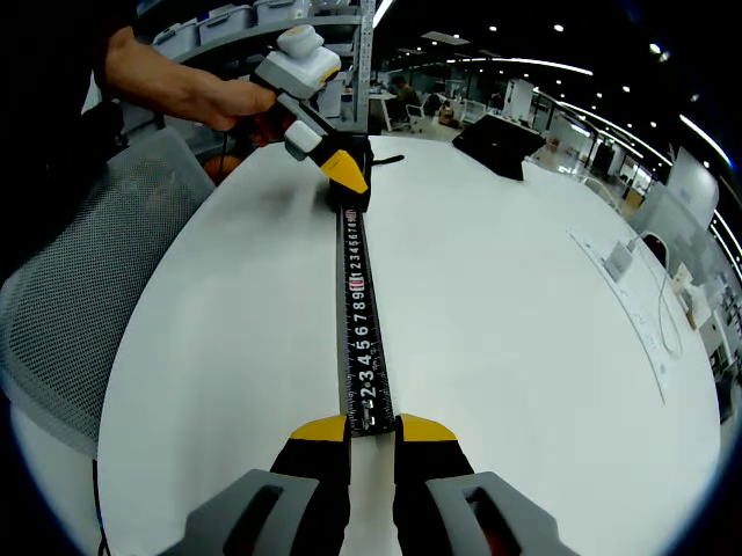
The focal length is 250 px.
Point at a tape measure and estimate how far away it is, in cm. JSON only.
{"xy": [369, 411], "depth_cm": 11.3}
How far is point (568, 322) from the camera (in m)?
0.18
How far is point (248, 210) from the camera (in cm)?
27.1
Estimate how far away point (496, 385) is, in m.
0.14
